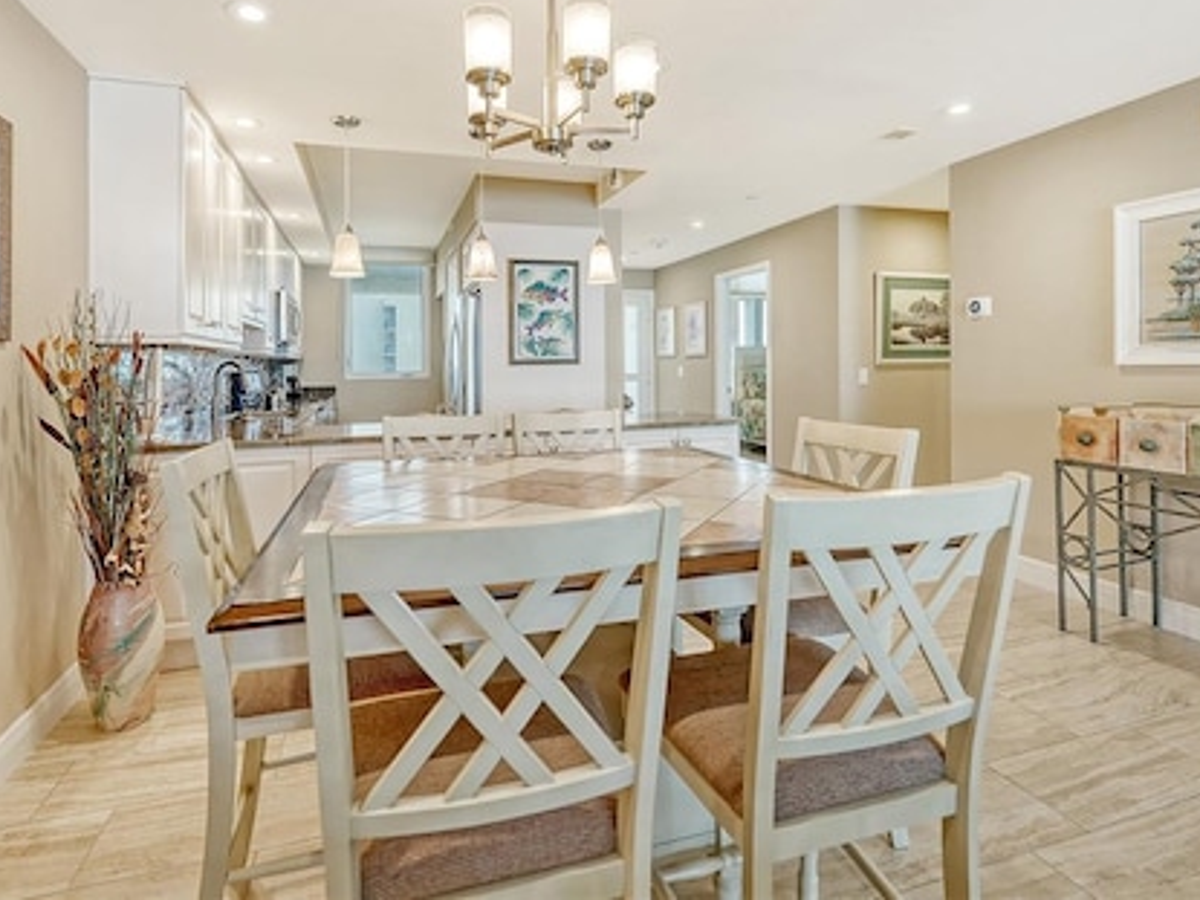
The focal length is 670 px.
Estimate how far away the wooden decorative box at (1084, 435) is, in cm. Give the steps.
Endpoints: (1057, 434), (1119, 434)
Physical size ≈ 26.1 cm
Apparent size = 1119 - 1057 = 62 px
Distance from the camera = focal length × physical size / apparent size = 670 × 26.1 / 62 = 282.0 cm
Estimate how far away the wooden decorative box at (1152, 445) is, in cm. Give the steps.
Endpoints: (1118, 441), (1186, 441)
Physical size ≈ 25.9 cm
Apparent size = 1186 - 1118 = 68 px
Distance from the camera = focal length × physical size / apparent size = 670 × 25.9 / 68 = 255.2 cm
